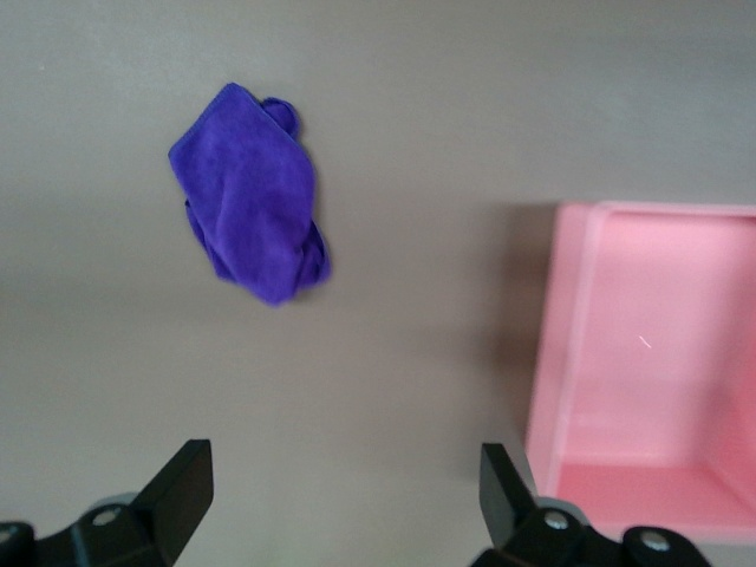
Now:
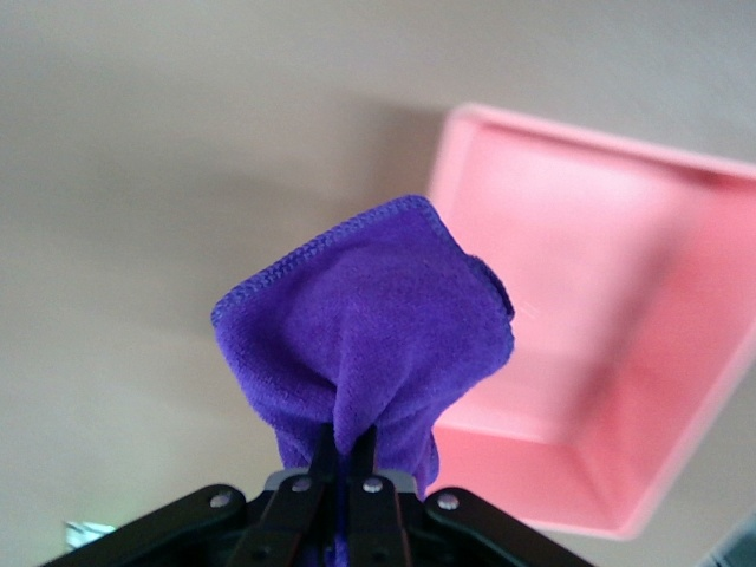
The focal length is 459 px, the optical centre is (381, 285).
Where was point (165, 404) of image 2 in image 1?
[341, 475]
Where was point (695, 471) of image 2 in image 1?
out of view
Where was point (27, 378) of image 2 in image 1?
[226, 468]
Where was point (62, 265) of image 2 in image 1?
[260, 366]
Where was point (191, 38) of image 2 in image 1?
[365, 183]
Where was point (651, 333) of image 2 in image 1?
[754, 349]
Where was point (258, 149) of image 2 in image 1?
[415, 253]
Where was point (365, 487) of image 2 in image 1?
on the gripper
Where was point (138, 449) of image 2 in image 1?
[316, 522]
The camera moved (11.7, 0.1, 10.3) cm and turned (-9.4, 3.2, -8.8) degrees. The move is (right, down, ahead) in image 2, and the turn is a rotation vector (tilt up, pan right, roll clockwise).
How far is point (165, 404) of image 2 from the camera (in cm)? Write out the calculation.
Same point in image 1: (341, 475)
Lens distortion: small
Corrected for the turn = (341, 475) rotated by (9.4, -3.2, 8.8) degrees = (296, 383)
Disparity in x = 296 - 165 = 131 px
Pixels from centre = 296 - 381 = -85 px
Depth = (focal length * move right - pixels from centre * move ahead) / disparity = (459 * 11.7 - (-85) * 10.3) / 131 = (5370.3 - (-875.5)) / 131 = 6245.8 / 131 = 47.7 cm
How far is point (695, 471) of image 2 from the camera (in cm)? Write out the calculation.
Same point in image 1: out of view, so can't triangulate
Depth by eye: about 50.4 cm
